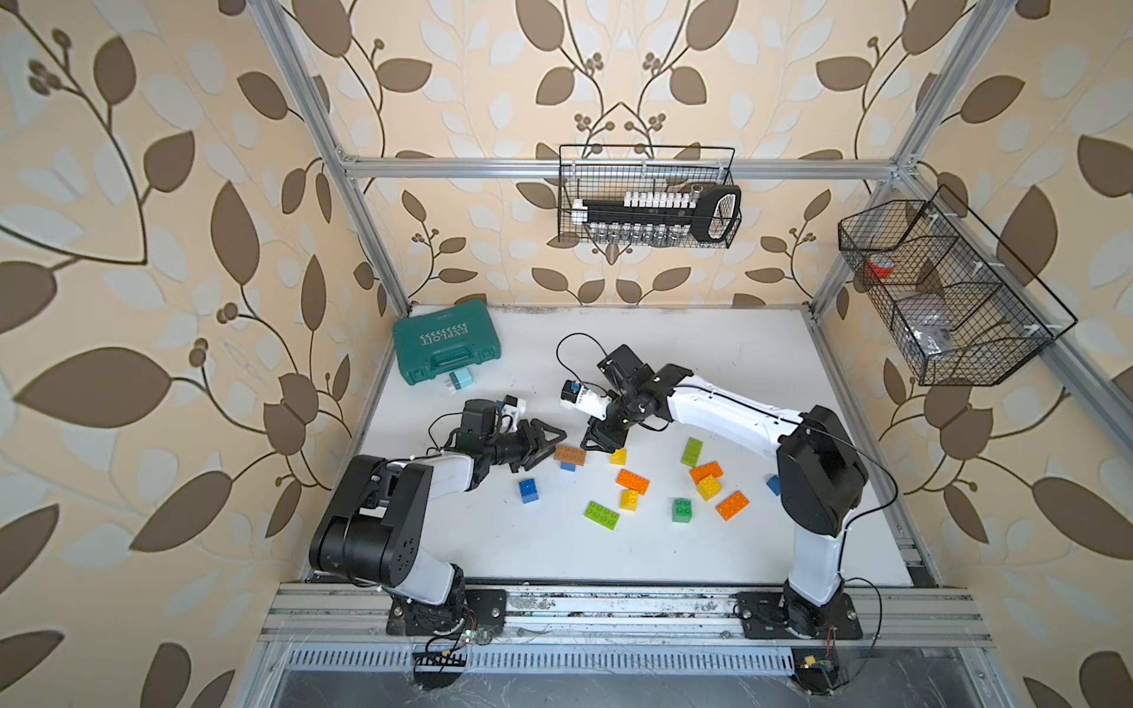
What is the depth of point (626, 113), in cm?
86.2
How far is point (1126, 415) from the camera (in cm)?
53.7
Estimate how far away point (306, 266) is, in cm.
85.4
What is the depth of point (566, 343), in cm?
72.3
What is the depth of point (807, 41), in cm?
77.0
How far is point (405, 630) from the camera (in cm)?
73.2
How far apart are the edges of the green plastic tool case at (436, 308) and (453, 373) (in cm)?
19.3
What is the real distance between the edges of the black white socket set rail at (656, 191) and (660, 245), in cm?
11.0
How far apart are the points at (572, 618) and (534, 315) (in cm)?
73.5
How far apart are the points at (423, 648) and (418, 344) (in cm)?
64.6
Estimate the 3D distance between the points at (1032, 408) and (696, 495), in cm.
55.0
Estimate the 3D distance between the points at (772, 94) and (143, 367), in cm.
109.4
